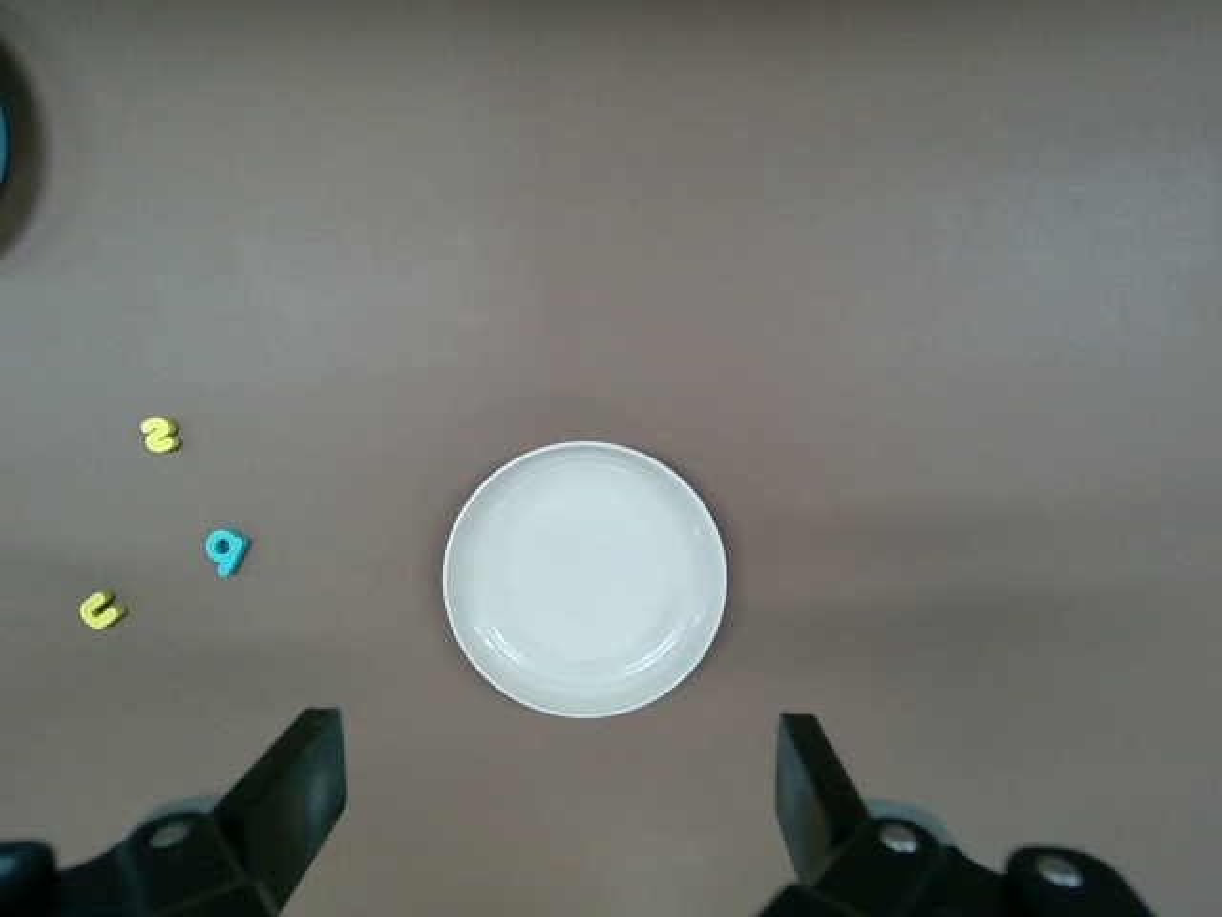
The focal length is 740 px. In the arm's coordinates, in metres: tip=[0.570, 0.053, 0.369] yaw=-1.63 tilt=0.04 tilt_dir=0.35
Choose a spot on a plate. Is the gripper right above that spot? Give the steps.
Plate: at (583, 577)
Going straight down, the gripper lands at: (603, 502)
Gap right in the picture ≈ -0.015 m
Gap up in the picture ≈ -0.056 m
Picture right, in the arm's axes = (cos(yaw), sin(yaw)) = (cos(-1.63), sin(-1.63)) = (-0.059, -0.998)
Picture up, in the arm's axes = (-sin(yaw), cos(yaw)) = (0.998, -0.059)
Move = gap right * picture right + gap up * picture up = -0.015 * (-0.059, -0.998) + (-0.056) * (0.998, -0.059) = (-0.055, 0.018) m
New position = tip + move = (0.570, 0.053) + (-0.055, 0.018) = (0.515, 0.071) m
Length of the move = sqrt((-0.055)^2 + 0.018^2) = 0.058 m
Lined up (within 0.02 m)? 0.058 >= 0.02, so no
